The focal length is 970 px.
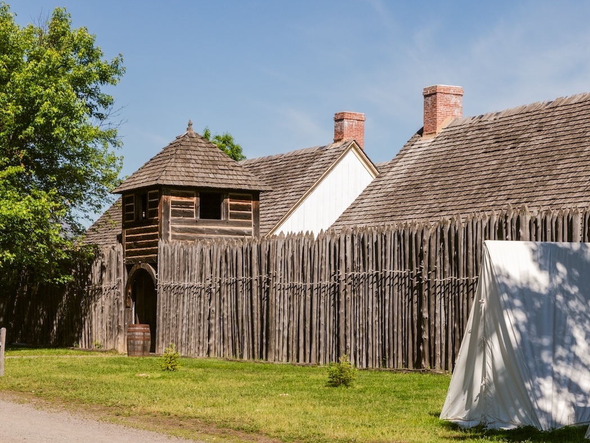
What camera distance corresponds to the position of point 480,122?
25.6 metres

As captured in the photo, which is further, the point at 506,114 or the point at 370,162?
the point at 370,162

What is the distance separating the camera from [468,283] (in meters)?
15.9

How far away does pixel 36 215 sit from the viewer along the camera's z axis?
25217mm

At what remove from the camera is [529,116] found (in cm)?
2402

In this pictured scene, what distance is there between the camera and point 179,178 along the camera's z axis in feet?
82.5

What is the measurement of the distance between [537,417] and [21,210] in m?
16.9

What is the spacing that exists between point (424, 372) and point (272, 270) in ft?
15.6

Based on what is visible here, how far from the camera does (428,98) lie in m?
27.4

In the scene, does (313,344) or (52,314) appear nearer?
(313,344)

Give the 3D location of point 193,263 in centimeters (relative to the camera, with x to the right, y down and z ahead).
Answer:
(-234, 96, 2259)

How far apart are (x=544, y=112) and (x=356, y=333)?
8.82 meters

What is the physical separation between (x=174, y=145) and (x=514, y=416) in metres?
17.6

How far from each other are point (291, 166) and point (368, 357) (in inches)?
622

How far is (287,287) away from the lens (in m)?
19.9

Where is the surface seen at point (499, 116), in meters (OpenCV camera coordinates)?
(5.30, -2.72, 25.11)

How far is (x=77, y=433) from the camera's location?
397 inches

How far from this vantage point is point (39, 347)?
2723cm

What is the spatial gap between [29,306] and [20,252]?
184 inches

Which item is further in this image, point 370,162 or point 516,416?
point 370,162

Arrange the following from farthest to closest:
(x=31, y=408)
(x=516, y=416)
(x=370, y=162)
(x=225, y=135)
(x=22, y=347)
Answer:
1. (x=225, y=135)
2. (x=370, y=162)
3. (x=22, y=347)
4. (x=31, y=408)
5. (x=516, y=416)

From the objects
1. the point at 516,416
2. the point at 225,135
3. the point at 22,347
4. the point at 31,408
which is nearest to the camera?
the point at 516,416

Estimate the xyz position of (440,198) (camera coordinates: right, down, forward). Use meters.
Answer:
(3.38, -0.52, 22.47)
